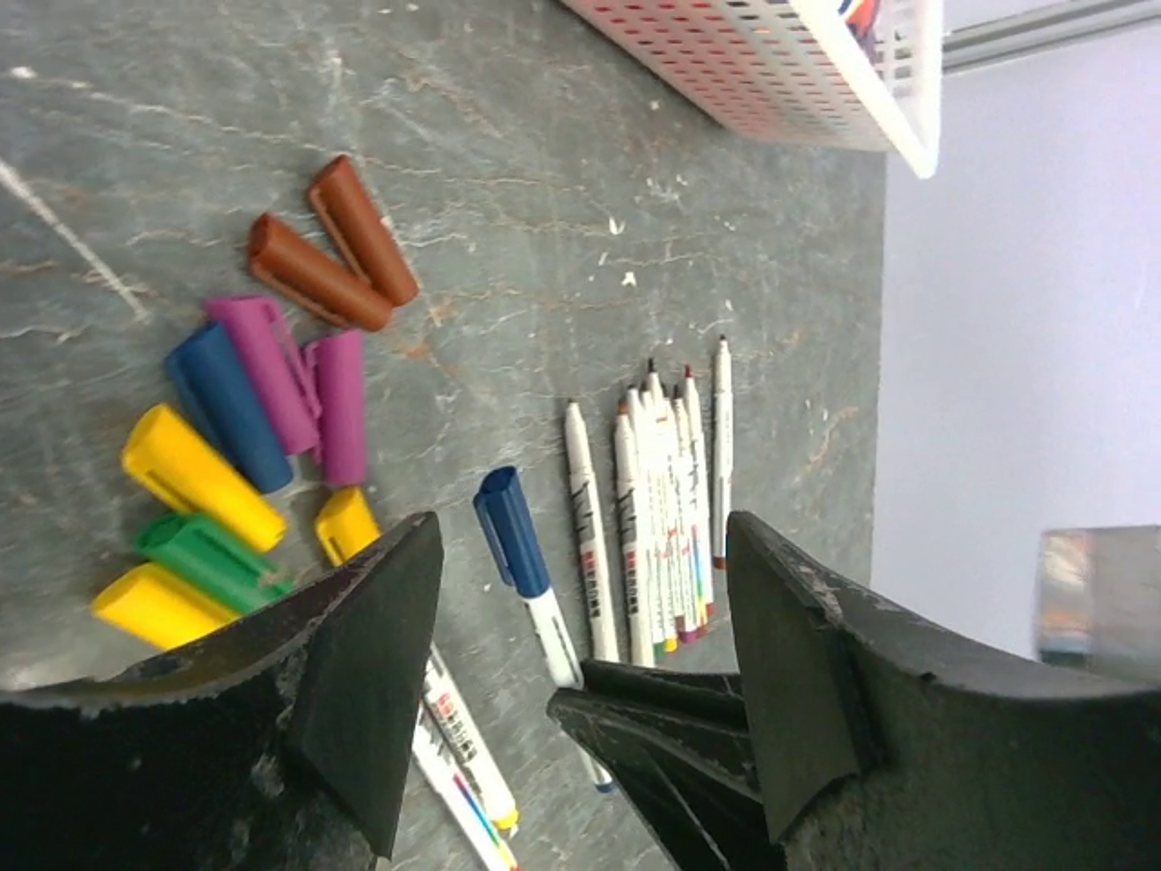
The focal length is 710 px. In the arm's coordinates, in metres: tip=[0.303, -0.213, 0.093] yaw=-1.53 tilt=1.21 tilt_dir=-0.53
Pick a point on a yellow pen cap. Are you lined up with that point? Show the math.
Yellow pen cap: pixel (167, 458)
Where the gripper would land, going straight down: (357, 510)
Error right in the picture: about -0.049 m
Error up in the picture: about 0.015 m
Picture right, in the arm's axes = (cos(yaw), sin(yaw)) = (cos(-1.53), sin(-1.53)) = (0.041, -0.999)
Picture up, in the arm's axes = (-sin(yaw), cos(yaw)) = (0.999, 0.041)
Move = error right * picture right + error up * picture up = -0.049 * (0.041, -0.999) + 0.015 * (0.999, 0.041) = (0.013, 0.050) m
Goal = tip + move = (0.303, -0.213) + (0.013, 0.050) = (0.316, -0.163) m
Length of the move = sqrt(0.013^2 + 0.050^2) = 0.052 m
Lined up (within 0.02 m)? 0.052 >= 0.02, so no
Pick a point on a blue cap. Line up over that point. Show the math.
Blue cap: pixel (501, 508)
Where the gripper would land, going straight down: (357, 510)
Error right in the picture: about 0.027 m
Error up in the picture: about 0.000 m
Picture right, in the arm's axes = (cos(yaw), sin(yaw)) = (cos(-1.53), sin(-1.53)) = (0.041, -0.999)
Picture up, in the arm's axes = (-sin(yaw), cos(yaw)) = (0.999, 0.041)
Move = error right * picture right + error up * picture up = 0.027 * (0.041, -0.999) + 0.000 * (0.999, 0.041) = (0.001, -0.027) m
Goal = tip + move = (0.303, -0.213) + (0.001, -0.027) = (0.304, -0.240) m
Length of the move = sqrt(0.001^2 + (-0.027)^2) = 0.027 m
Already lined up (within 0.02 m)? 0.027 >= 0.02, so no
